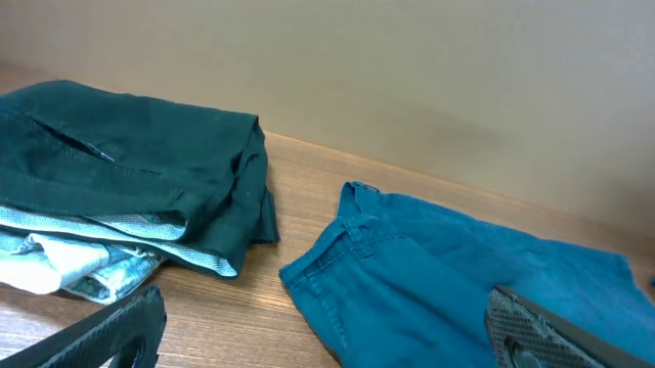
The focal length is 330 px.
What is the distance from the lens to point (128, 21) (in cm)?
52.3

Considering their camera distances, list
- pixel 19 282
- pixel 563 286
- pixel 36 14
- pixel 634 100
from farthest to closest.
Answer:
pixel 634 100 > pixel 36 14 > pixel 563 286 > pixel 19 282

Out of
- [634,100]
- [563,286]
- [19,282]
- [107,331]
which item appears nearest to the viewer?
[107,331]

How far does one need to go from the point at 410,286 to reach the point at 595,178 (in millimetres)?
601

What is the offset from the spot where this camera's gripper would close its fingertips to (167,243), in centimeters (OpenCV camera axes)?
(-11.8, 1.0, 15.0)

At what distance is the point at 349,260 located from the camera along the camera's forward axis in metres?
0.30

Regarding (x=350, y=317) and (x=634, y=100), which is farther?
(x=634, y=100)

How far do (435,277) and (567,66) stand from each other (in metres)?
0.48

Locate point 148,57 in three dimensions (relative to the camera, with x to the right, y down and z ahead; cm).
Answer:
(-30.0, -21.3, 55.2)

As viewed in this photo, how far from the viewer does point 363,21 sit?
0.52 metres

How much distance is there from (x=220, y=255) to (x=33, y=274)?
0.12 metres

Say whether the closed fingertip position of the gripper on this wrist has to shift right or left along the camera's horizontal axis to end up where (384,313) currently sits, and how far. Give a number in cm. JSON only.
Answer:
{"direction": "right", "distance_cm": 4.7}

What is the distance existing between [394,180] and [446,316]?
0.35m

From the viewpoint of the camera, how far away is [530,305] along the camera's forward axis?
0.256 ft

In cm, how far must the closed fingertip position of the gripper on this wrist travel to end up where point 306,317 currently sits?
20.6

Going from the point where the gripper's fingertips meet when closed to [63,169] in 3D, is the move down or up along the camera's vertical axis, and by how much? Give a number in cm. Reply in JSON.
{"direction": "up", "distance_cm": 4.7}

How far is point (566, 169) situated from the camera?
64.1 centimetres

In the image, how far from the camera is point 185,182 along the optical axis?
298 millimetres

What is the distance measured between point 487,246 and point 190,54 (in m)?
0.56

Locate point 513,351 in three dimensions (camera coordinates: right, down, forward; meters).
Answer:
(0.047, 0.042, 0.083)

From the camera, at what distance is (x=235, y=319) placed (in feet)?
0.89

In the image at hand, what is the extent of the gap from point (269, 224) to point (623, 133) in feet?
2.19

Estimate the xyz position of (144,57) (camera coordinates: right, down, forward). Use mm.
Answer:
(-307, -213, 552)

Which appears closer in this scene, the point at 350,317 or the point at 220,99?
the point at 350,317

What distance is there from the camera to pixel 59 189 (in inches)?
9.71

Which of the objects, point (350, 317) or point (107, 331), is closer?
point (107, 331)

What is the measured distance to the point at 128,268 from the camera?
0.820ft
